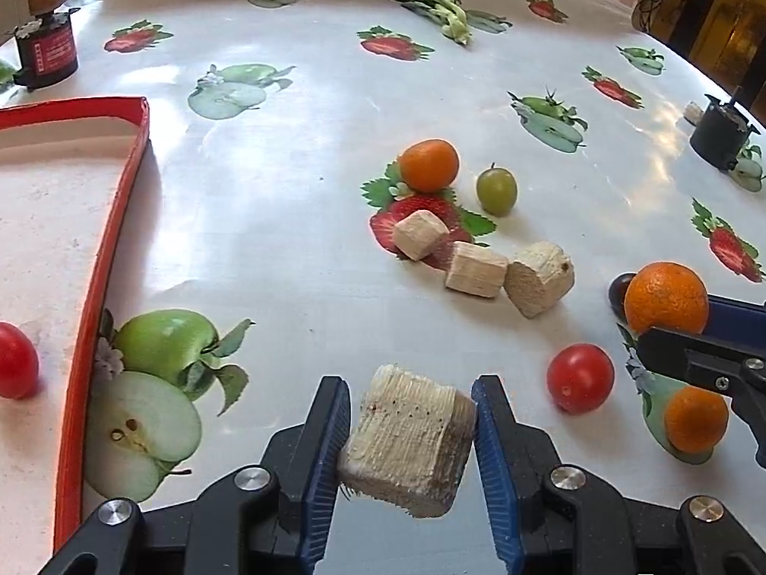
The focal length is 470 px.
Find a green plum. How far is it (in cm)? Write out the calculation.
Pixel: (497, 190)
Edges: (496, 166), (496, 217)
Span in pixels = 217 - 166 = 51 px
Actual span ≈ 3.1 cm
Depth = focal length * actual span / span in pixels = 470 * 3.1 / 51 = 28.6 cm
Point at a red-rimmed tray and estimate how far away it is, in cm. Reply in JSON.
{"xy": [106, 257], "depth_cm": 18.3}
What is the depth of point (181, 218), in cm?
23.3
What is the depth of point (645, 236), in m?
0.30
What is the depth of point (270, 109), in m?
0.32
